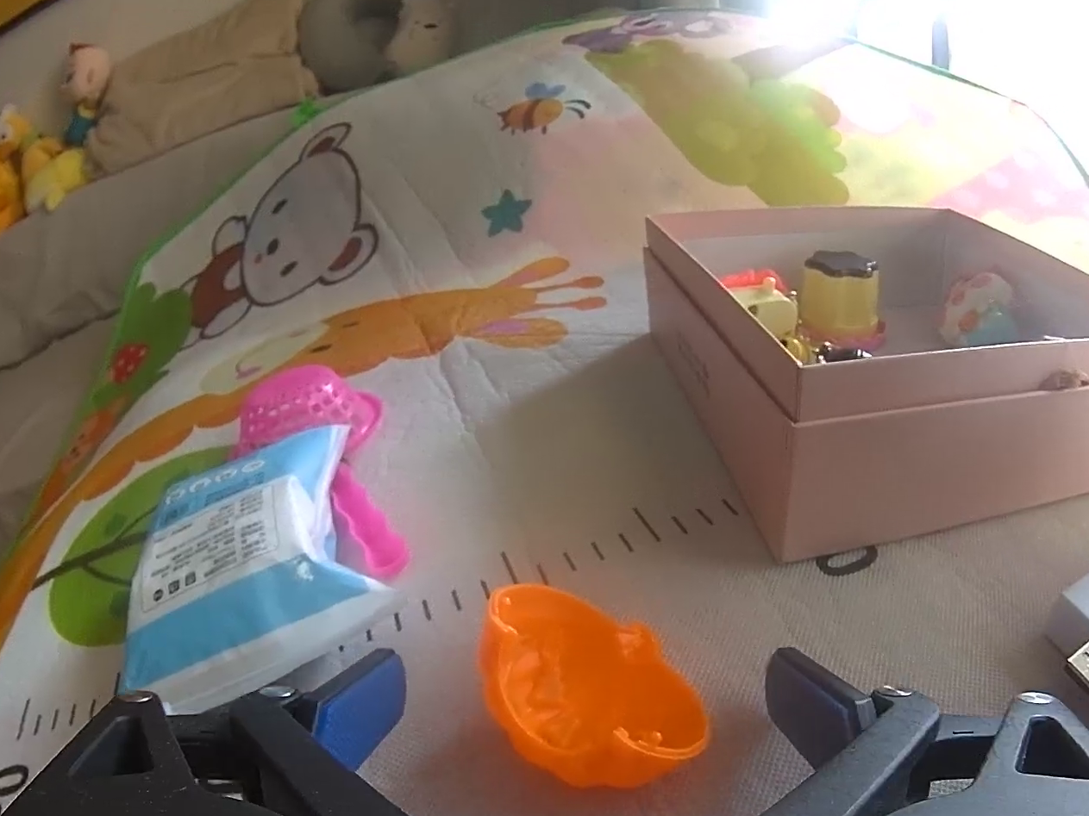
The blue-white tissue pack at column 236, row 569 reaches the mushroom toy at column 982, row 315 after moving, by the camera's directions, 29.0 centimetres right, 10.9 centimetres up and 10.3 centimetres forward.
The depth of the pink open box at column 970, row 446 relative to the mushroom toy, from the camera's perspective: closer.
To place the orange toy shell at the blue-white tissue pack, the robot would have to move it horizontally to the left in the image.
the depth move for the orange toy shell to reach the mushroom toy, relative to the camera, is farther
If the robot picked up the blue-white tissue pack, it would carry it to the pink open box at column 970, row 446 by moving it to the right in the frame.
The way the blue-white tissue pack must go, vertically in the frame, to land at the orange toy shell is down.
Along the image's vertical axis, the pink open box at column 970, row 446 is displaced from the orange toy shell in this direction: up.
